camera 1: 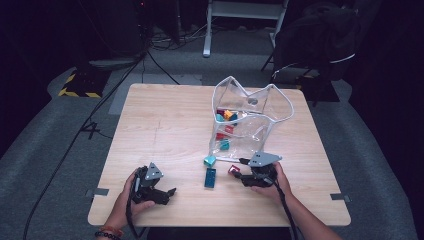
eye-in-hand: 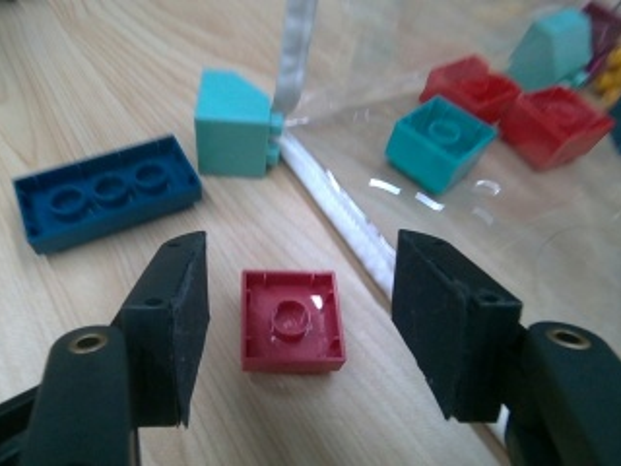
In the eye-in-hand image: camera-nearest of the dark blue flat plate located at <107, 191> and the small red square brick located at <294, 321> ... small red square brick
